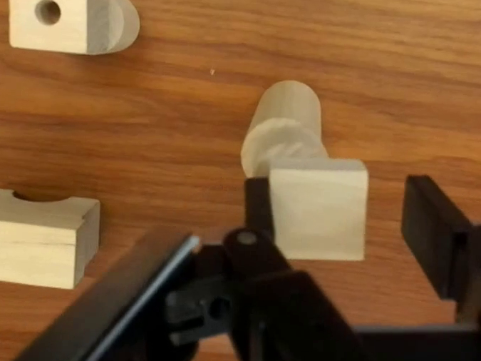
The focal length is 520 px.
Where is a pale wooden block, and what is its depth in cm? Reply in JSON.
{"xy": [23, 242], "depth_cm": 23.7}
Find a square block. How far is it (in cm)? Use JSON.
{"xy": [58, 1], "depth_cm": 20.0}
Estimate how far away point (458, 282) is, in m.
0.132
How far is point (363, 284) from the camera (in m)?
0.282
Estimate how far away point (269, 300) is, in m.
0.095
